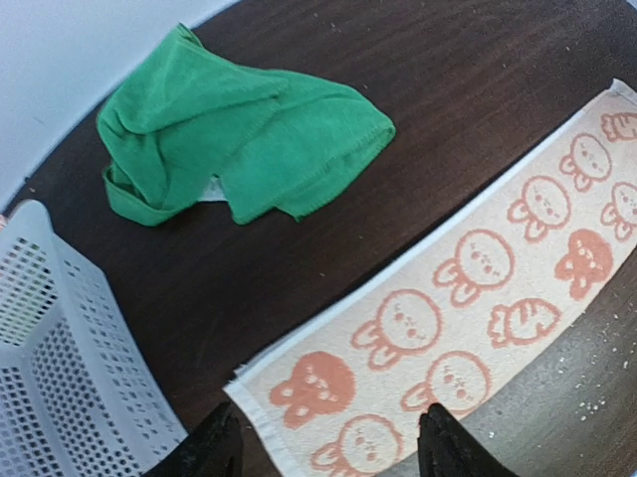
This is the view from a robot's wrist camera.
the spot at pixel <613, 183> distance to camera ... 0.231 m
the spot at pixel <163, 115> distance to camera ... 0.268 m
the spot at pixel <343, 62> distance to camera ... 0.297 m
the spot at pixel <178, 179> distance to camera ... 0.279 m
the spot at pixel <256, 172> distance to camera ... 0.273 m
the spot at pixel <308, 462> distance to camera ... 0.225 m
